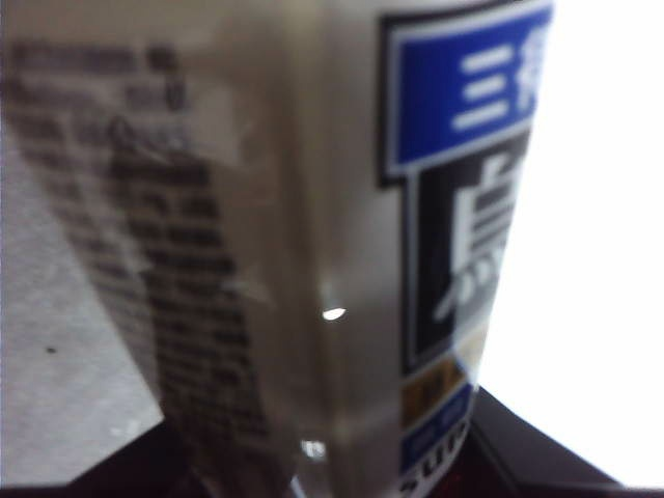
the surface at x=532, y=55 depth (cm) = 12.3
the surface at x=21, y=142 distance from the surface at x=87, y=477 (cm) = 4.8
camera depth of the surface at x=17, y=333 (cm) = 22.7
